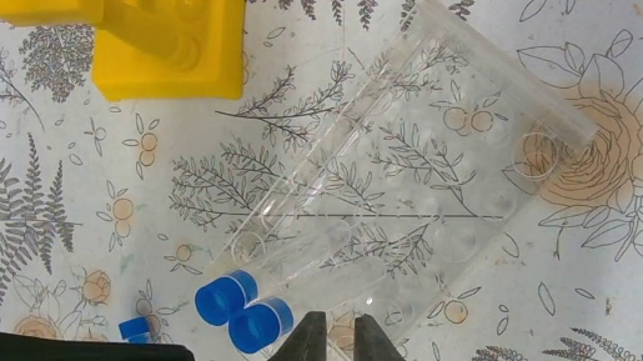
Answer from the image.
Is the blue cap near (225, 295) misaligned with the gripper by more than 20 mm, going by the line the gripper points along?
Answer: Yes
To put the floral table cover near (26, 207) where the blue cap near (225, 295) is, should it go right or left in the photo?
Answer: Right
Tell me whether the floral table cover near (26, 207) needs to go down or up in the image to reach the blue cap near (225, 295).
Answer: Down
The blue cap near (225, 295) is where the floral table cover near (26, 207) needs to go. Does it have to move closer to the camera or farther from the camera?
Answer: Closer
